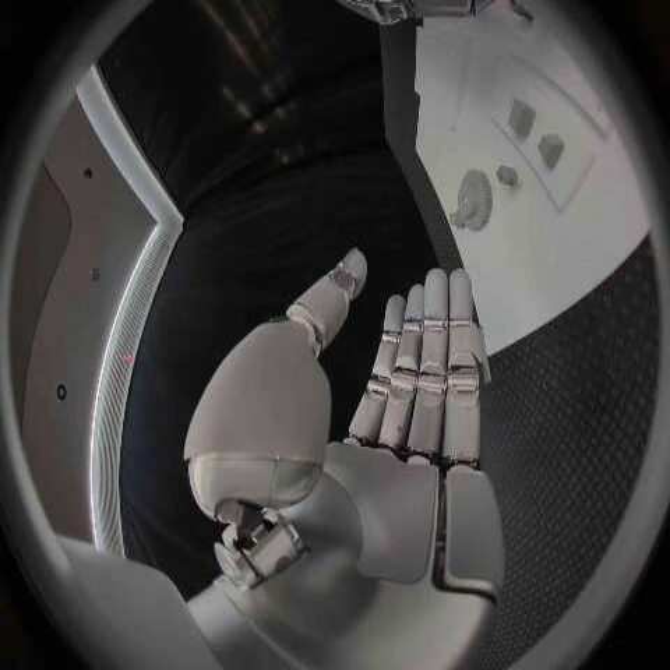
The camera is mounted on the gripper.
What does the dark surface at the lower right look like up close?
It has a regular pattern of small dots or bumps.
Please compute the straight-line distance between pixel 200,215 and pixel 501,313. Report lengths in mm.
2092
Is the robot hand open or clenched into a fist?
The hand is open, with its fingers extended.
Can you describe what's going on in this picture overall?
A fisheye view looks out over a pale robotic hand with its palm in view, set against a dark background. To the upper right is a white surface holding a toothed wheel and a few small grey blocky pieces. On the left, a glowing light strip runs along the edge of a grey panel.
